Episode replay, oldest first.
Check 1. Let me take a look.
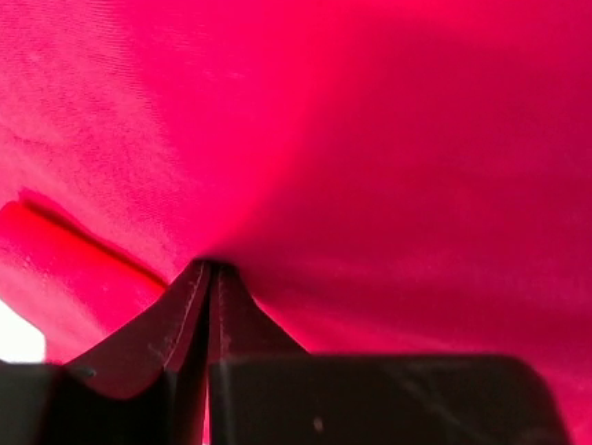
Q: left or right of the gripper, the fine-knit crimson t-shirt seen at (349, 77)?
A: right
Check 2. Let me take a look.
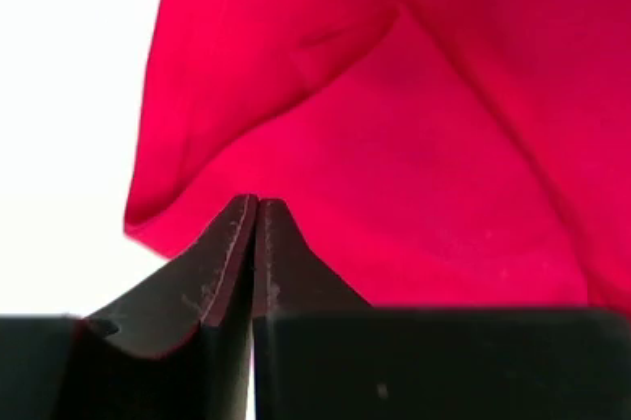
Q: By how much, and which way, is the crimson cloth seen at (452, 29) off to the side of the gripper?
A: 0.056 m to the right
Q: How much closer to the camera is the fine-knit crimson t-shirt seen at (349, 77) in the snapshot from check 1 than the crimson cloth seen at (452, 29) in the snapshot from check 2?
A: 0.098 m
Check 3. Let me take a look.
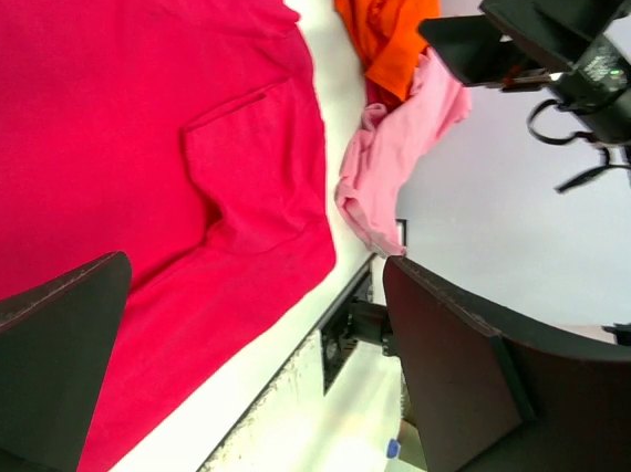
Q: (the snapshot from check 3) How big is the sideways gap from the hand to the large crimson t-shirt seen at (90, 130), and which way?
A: 0.105 m to the left
